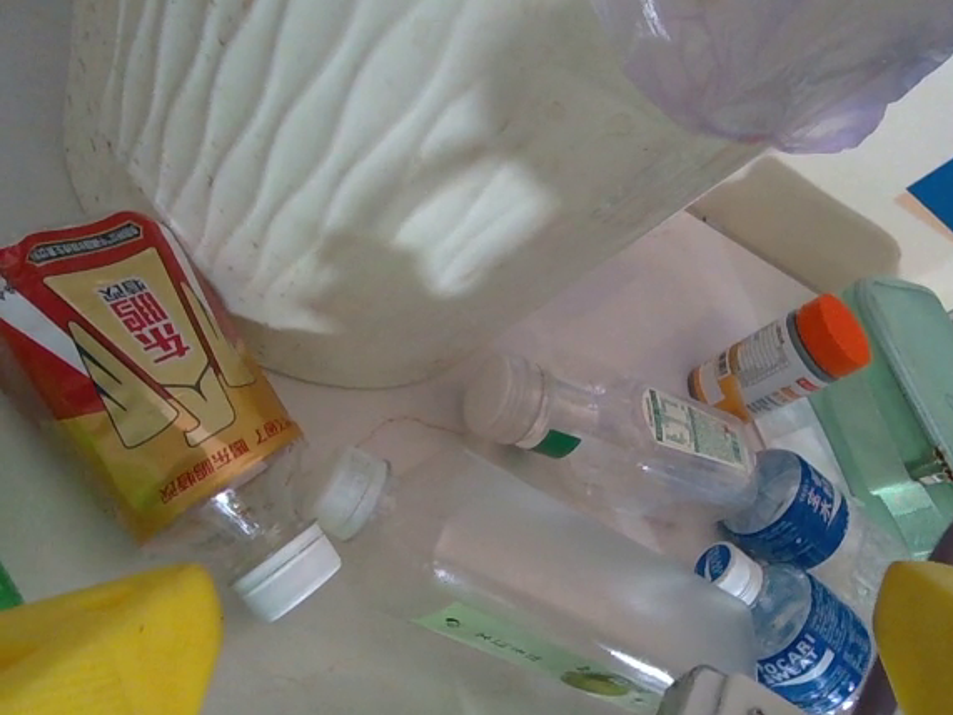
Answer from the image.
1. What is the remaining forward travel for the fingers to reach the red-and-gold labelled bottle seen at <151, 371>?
0.094m.
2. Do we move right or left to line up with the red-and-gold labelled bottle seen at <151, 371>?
Left.
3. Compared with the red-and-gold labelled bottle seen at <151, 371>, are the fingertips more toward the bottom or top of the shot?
Bottom.
